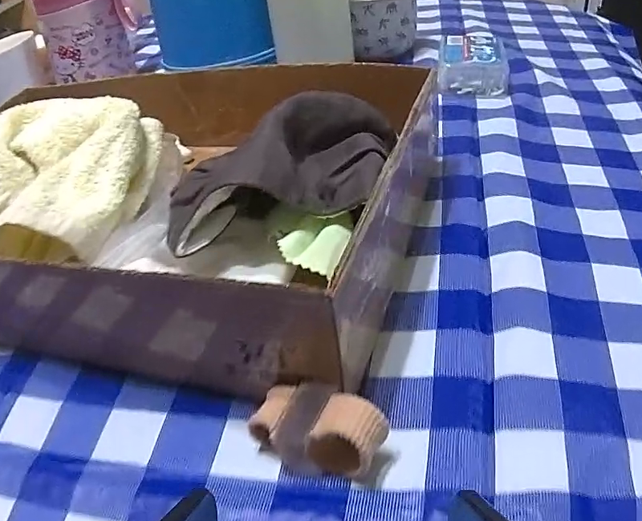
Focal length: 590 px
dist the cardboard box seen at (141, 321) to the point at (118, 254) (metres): 0.062
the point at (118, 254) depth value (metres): 0.282
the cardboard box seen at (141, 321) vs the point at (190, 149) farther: point at (190, 149)
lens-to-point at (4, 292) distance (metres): 0.253
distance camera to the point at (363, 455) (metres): 0.196
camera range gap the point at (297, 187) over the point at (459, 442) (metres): 0.060
